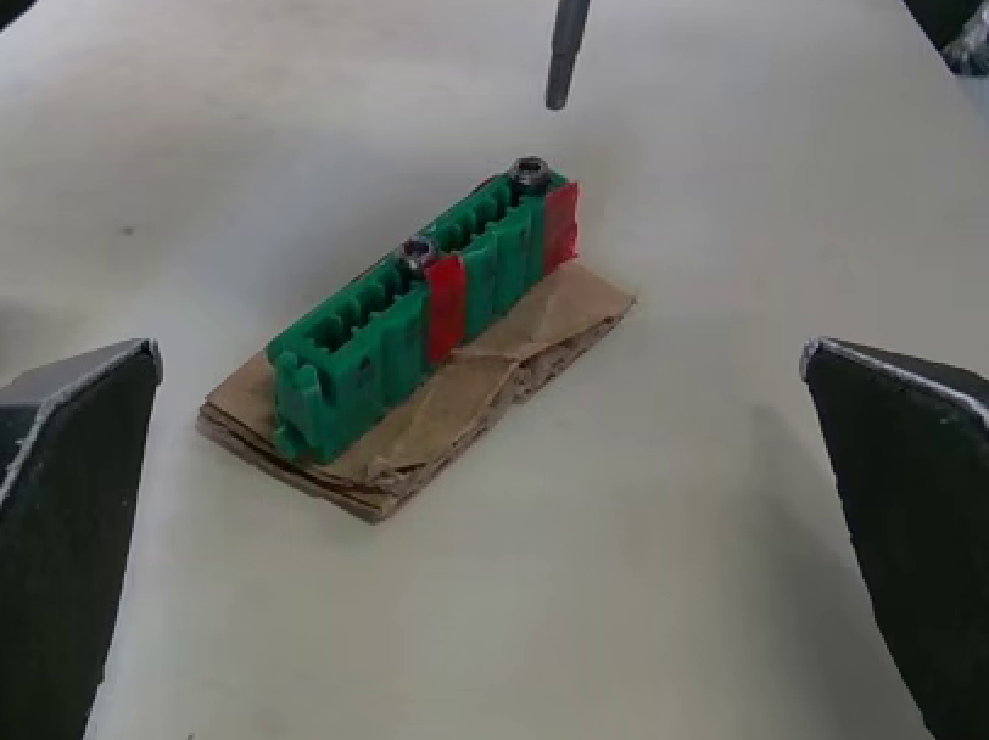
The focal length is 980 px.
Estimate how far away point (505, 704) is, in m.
0.090
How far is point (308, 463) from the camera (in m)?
0.108
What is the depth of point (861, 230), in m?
0.141
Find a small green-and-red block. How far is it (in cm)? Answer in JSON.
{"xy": [351, 361], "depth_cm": 10.3}
